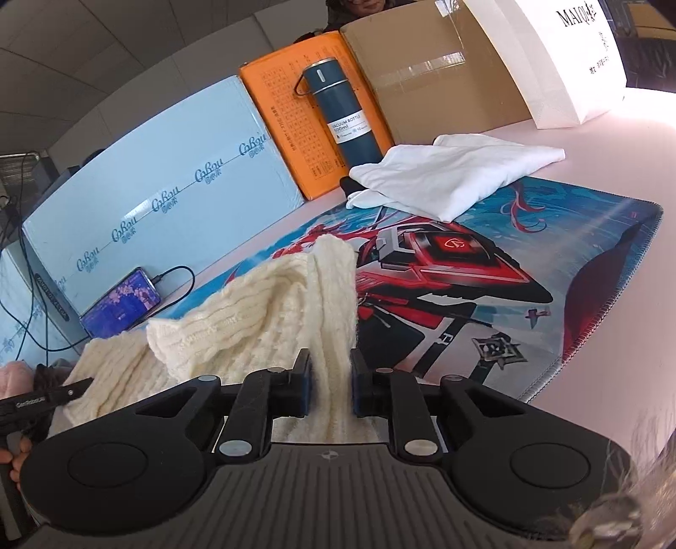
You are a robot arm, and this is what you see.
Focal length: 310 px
Q1. I'd like the distance from the camera to the surface at (253, 191).
A1. 20.6 inches.

Q2. Order the surface at (263, 398) and the surface at (532, 76) by distance to the camera: which is closest?
A2. The surface at (263, 398).

Q3. What's the distance from my viewpoint to the surface at (256, 419)?
A3. 2.7 inches.

Q4. Depth reading at the surface at (172, 266)?
A4. 19.5 inches.

Q5. what depth is the surface at (92, 91) at
A5. 93.6 inches.

Q6. From where this photo was taken, how far away is the surface at (582, 371)?
A6. 4.1 inches.

Q7. need distance the surface at (582, 371) to the surface at (532, 76)
A7. 18.2 inches.

